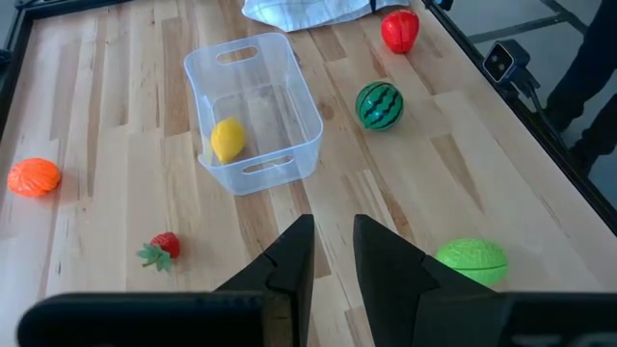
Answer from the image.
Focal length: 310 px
What is the projected distance from the fingertips to the tiny strawberry at (161, 251) along the approach direction? (in inches) Around 7.4 inches.
Robot: what's my move to the striped watermelon at (380, 97) in my own frame, on all axes? (in inches) Right by 3.0 inches; up by 0.6 inches; forward by 12.2 inches.
gripper pushed 7.2 inches where it points... still short of the lemon at (226, 138)? (Y/N) Y.
how much do i slide the jaws over and up or down so they're lined up on the tiny strawberry at (161, 251)
(in inches) Left by 6.7 inches; down by 5.2 inches.
How far must I translate sideways so my jaws align with the lemon at (226, 138)? (in inches) Left by 4.6 inches.
